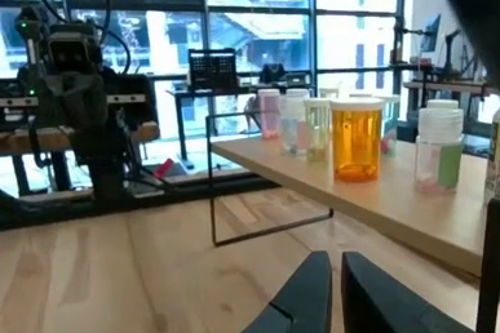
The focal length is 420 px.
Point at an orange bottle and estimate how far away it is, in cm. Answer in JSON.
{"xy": [355, 112], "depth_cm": 35.2}
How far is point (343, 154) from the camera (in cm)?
36.3
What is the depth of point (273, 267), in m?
0.515
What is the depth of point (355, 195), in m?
0.326
